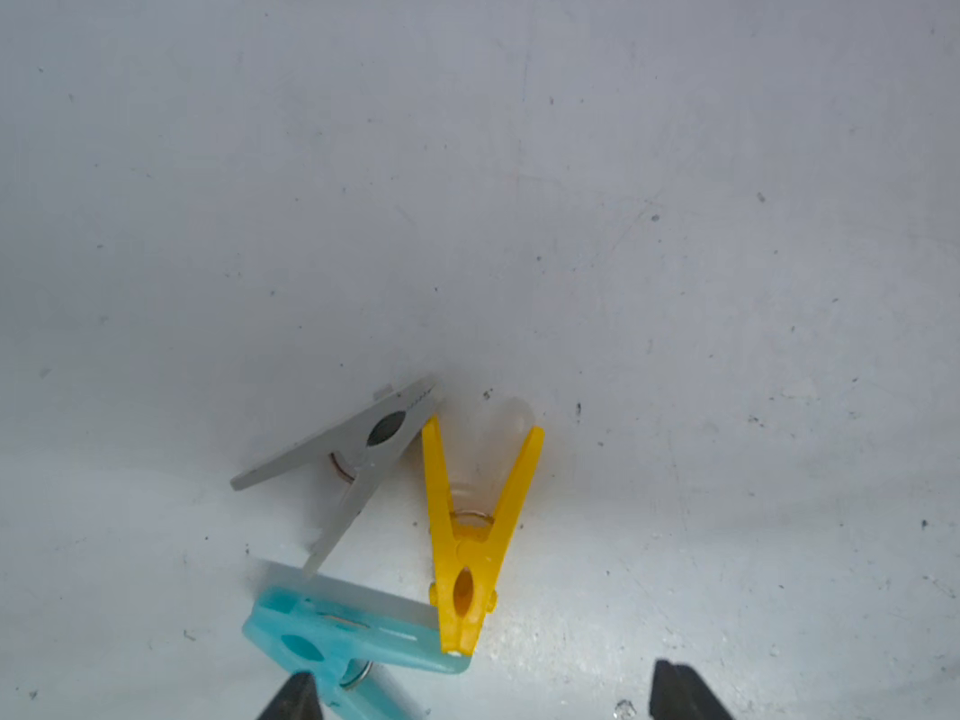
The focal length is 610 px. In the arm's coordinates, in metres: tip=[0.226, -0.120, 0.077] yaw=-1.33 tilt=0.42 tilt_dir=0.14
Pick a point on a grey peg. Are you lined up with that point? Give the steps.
Grey peg: at (364, 451)
Going straight down, the gripper lands at: (460, 555)
Gap right in the image ≈ -0.023 m
Gap up in the image ≈ 0.024 m
Image right, in the arm's axes = (cos(yaw), sin(yaw)) = (cos(-1.33), sin(-1.33)) = (0.238, -0.971)
Image up, in the arm's axes = (-sin(yaw), cos(yaw)) = (0.971, 0.238)
Move = gap right × image right + gap up × image up = -0.023 × (0.238, -0.971) + 0.024 × (0.971, 0.238) = (0.018, 0.028) m
New position = tip + move = (0.226, -0.120) + (0.018, 0.028) = (0.244, -0.092) m
Length of the move = √(0.018² + 0.028²) = 0.033 m
Lined up (within 0.02 m)? 0.033 ≥ 0.02, so no
